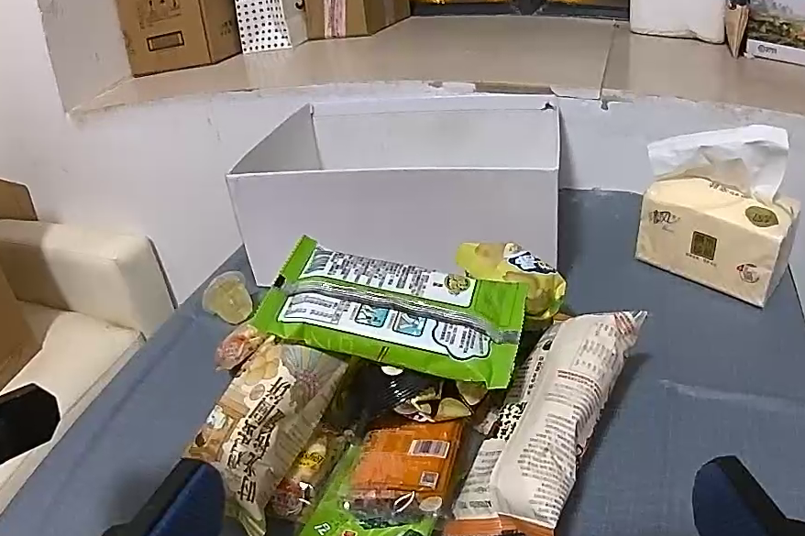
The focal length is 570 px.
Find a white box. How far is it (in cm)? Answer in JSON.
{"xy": [405, 178], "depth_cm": 43.4}
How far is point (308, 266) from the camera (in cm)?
34.7
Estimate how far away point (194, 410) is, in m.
0.398
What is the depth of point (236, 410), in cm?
30.7
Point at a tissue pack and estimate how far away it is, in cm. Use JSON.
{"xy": [726, 240], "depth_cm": 43.7}
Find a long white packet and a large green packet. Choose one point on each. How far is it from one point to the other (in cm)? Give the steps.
Long white packet: pixel (522, 475), depth ~ 27.7 cm
Large green packet: pixel (395, 314), depth ~ 32.0 cm
Gap across the image ~ 10.6 cm
Depth gap = 32.0 - 27.7 = 4.3 cm
Straight-line distance = sqrt(gap across the image**2 + depth gap**2) = sqrt(10.6**2 + 4.3**2) = 11.4 cm
